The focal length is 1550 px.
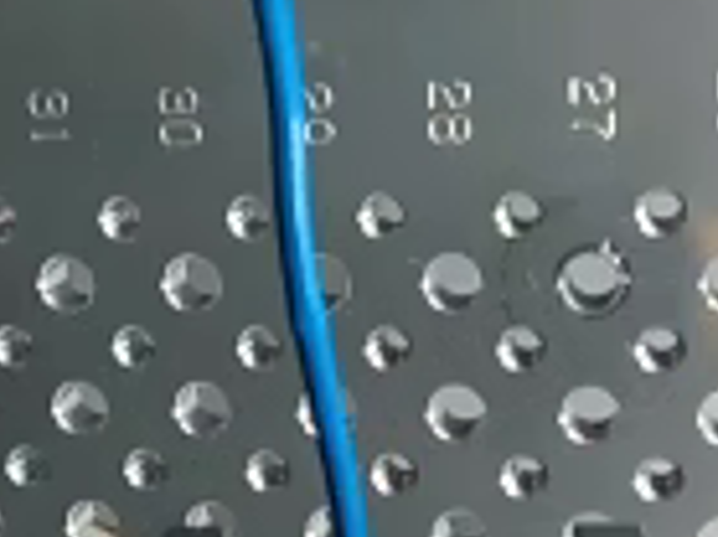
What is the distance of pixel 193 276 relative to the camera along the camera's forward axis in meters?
0.236

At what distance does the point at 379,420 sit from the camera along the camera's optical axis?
23.5 centimetres

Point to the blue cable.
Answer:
(302,271)

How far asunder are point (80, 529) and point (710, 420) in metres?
0.101

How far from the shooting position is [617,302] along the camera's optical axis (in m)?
0.224

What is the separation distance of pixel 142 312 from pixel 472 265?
52 millimetres

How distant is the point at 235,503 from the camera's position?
24.3 centimetres

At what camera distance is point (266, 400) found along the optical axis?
9.37 inches

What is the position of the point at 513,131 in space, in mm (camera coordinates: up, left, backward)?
(19, -22, -222)

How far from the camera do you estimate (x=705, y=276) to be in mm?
221

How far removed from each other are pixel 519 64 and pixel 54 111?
0.069 meters

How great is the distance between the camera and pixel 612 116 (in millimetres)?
219

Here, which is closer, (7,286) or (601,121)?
(601,121)

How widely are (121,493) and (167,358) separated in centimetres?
2.4

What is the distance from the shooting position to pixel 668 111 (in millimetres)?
217

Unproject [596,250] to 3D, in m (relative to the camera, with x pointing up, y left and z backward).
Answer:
(0.003, -0.034, -0.223)
